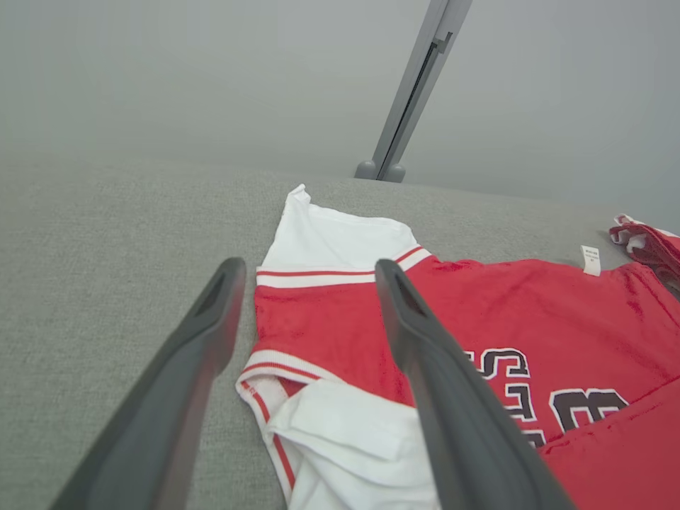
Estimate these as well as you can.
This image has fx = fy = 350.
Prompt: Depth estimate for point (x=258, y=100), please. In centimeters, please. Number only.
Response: 61.6

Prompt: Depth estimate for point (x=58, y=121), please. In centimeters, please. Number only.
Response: 58.0

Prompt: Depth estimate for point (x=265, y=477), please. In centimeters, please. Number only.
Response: 18.8

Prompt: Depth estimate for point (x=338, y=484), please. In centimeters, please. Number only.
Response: 17.5

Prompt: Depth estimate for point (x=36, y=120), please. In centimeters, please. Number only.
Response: 57.2

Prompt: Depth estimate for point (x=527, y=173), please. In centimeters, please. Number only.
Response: 84.2

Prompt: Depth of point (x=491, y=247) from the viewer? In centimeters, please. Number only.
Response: 39.0

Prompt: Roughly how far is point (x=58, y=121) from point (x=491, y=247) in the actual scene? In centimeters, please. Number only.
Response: 73.9

